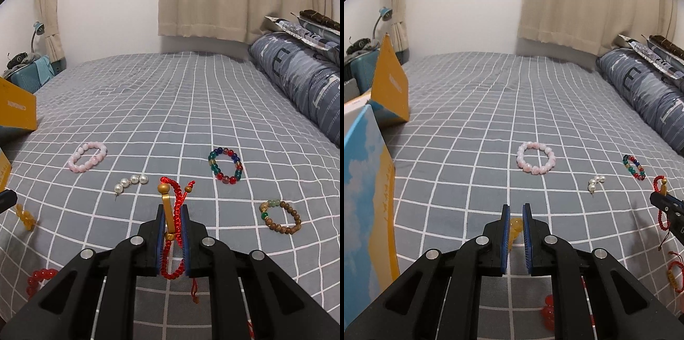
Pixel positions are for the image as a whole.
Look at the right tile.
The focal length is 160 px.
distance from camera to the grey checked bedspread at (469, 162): 242 mm
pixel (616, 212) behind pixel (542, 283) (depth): 66 mm
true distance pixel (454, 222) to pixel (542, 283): 120 mm
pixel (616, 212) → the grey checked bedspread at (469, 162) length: 237 mm
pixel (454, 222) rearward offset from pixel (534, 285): 40 mm
